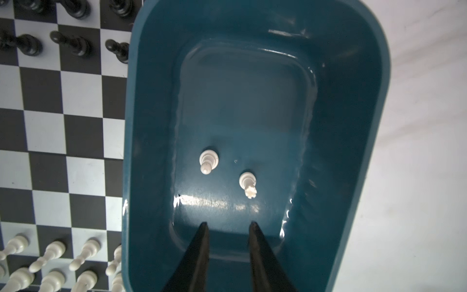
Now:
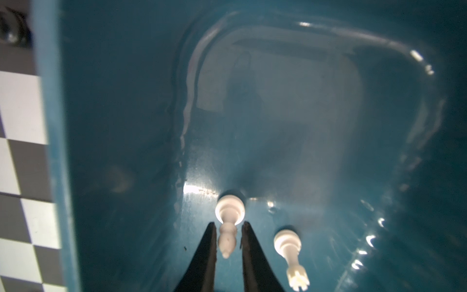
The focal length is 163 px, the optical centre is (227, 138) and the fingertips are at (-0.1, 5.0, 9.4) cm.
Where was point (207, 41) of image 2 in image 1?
[191, 54]
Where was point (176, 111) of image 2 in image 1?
[173, 96]
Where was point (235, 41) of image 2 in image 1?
[206, 54]
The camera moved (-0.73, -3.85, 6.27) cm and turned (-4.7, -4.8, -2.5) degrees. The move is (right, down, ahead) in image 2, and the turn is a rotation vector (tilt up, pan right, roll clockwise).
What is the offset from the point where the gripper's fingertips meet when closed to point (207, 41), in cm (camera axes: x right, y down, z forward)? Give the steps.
In image 1: (191, 54)
Lens distortion: small
Without the rotation = (191, 54) rotated by (4.7, 4.8, 2.5) degrees = (208, 36)
Disparity in y = 36 - 41 = -5 px, too small to triangulate
Depth by eye: about 8.6 cm
Right of the camera: about -1.0 cm
Down from the camera: about -4.8 cm
From the fingertips = (right, down, depth) - fingertips = (-1.0, -4.8, 8.6) - (-0.1, 5.0, 9.4) = (-0.9, -9.8, -0.8) cm
Between the fingers? no
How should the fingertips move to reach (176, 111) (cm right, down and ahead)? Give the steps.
In image 1: (173, 96)
Lens distortion: small, but non-square pixels can throw off triangulation
Depth by eye: about 9.3 cm
Right of the camera = (x - centre x) * depth / focal length = (176 - 227) * 9.3 / 163 = -2.9 cm
Down from the camera = (y - centre y) * depth / focal length = (111 - 138) * 9.3 / 163 = -1.5 cm
From the fingertips = (right, down, depth) - fingertips = (-2.9, -1.5, 9.3) - (-0.1, 5.0, 9.4) = (-2.8, -6.5, -0.1) cm
Between the fingers? no
